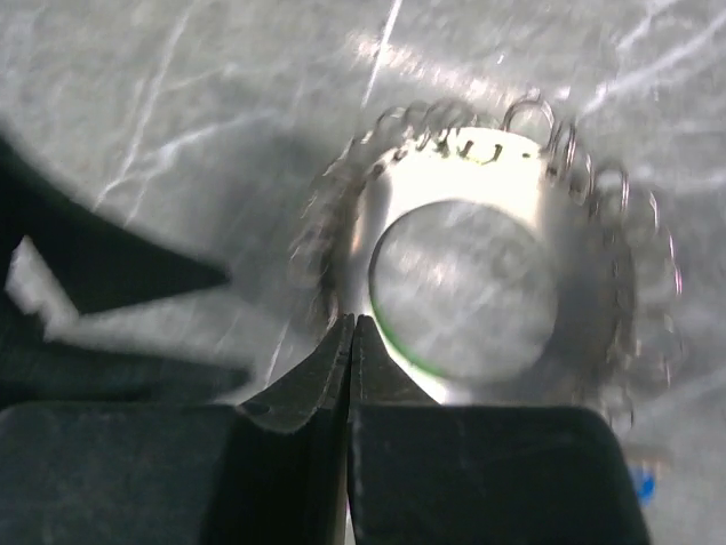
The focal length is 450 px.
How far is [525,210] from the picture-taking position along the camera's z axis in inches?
7.18

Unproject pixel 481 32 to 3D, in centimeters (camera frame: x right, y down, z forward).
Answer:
(4.7, -9.5, 17.6)

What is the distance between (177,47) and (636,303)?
0.26 m

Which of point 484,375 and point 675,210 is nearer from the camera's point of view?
point 675,210

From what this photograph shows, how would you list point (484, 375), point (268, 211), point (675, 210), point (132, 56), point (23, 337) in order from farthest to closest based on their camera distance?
point (132, 56) > point (268, 211) > point (484, 375) > point (675, 210) > point (23, 337)

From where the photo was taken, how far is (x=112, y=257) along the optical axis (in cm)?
21.1

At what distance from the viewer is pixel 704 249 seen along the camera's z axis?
15.7 cm

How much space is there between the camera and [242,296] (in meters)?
0.27

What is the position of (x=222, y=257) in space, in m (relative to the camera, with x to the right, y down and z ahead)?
(-0.083, -0.009, 0.266)

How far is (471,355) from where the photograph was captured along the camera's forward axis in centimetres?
20.6

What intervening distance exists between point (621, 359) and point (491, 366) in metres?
0.05

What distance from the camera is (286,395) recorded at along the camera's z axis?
82 mm

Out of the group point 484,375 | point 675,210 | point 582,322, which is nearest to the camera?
point 675,210

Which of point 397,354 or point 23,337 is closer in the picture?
point 23,337

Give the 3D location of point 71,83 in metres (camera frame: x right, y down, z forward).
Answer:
(-0.193, -0.125, 0.296)

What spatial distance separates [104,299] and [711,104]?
10.53 inches

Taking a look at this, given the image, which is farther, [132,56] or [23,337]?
[132,56]

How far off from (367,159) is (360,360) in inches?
5.12

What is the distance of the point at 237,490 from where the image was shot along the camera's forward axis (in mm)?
36

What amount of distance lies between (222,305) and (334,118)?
13.2 centimetres

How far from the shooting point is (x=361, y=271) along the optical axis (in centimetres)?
22.4

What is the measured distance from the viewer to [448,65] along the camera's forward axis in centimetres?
18.4

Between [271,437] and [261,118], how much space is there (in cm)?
21.7
